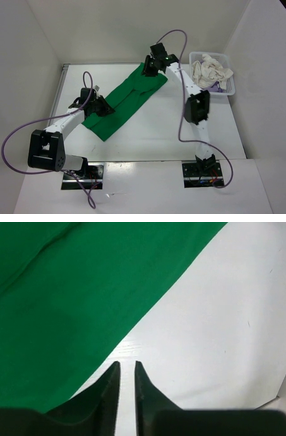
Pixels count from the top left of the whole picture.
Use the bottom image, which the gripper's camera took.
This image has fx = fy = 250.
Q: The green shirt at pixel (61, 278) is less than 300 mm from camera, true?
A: Yes.
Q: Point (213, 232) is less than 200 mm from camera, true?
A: No.
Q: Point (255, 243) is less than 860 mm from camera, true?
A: Yes.
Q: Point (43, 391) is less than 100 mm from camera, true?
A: No.
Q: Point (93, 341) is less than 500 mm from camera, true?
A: Yes.
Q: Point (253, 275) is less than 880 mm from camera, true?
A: Yes.
